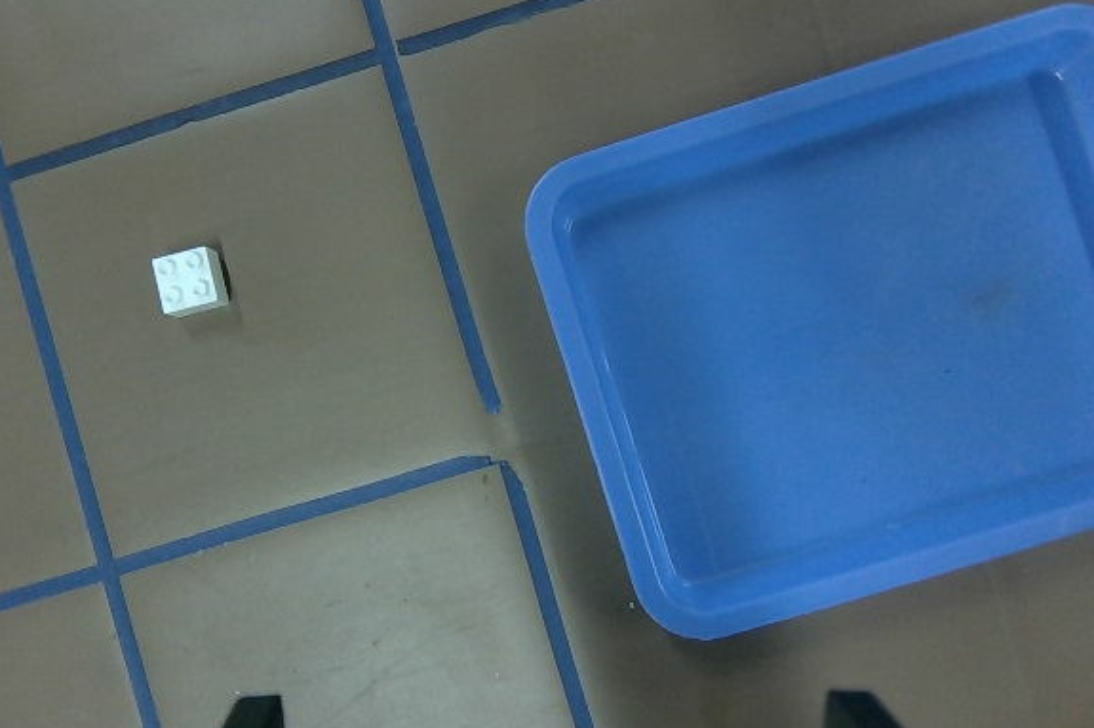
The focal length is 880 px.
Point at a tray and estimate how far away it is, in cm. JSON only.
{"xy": [817, 287], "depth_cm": 49.1}
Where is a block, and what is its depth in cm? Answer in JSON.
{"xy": [191, 284], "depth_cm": 49.5}
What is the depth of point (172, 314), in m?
0.501
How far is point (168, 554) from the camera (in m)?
0.512
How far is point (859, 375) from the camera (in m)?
0.489
